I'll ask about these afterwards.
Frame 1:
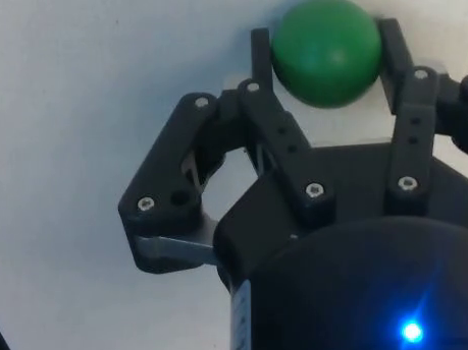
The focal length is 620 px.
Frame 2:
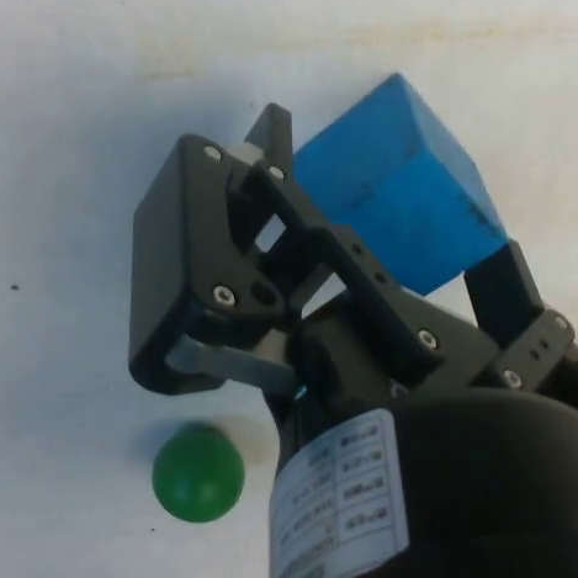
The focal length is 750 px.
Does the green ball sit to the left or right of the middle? left
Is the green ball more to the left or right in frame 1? right
